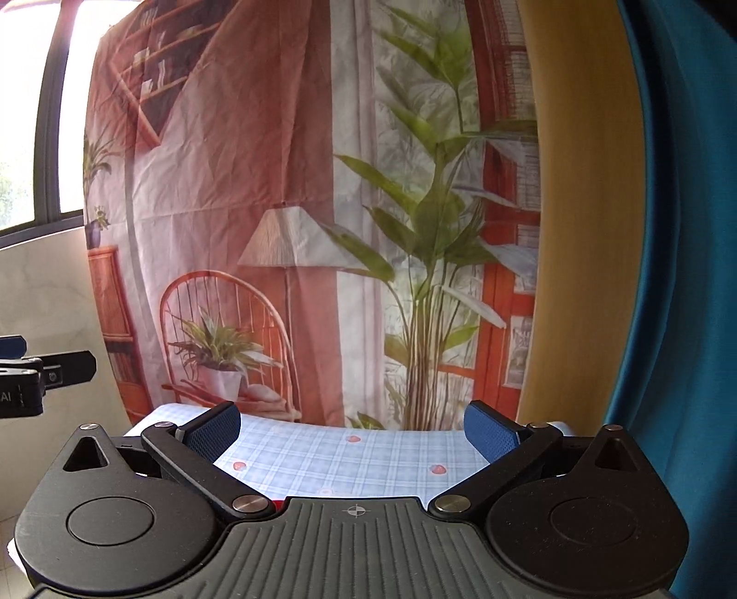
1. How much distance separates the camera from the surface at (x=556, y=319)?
Around 59.6 cm.
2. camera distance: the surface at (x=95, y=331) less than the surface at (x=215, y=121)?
No.
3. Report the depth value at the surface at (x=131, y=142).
Around 71.0 cm.
